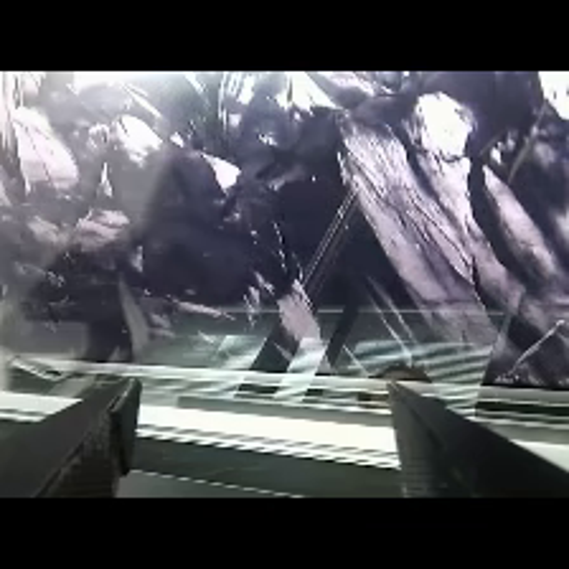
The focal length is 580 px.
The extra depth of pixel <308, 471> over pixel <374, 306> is eighty-nine millimetres.
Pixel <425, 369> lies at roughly three hundred eighty-eight millimetres from the camera.
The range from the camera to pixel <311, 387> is four hundred thirty-eight millimetres.
